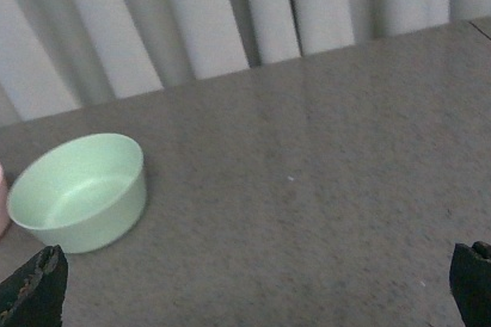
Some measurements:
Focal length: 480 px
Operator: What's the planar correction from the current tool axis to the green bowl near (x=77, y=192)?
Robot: Left: 136mm / down: 202mm.
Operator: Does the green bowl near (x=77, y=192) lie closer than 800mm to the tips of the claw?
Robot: Yep.
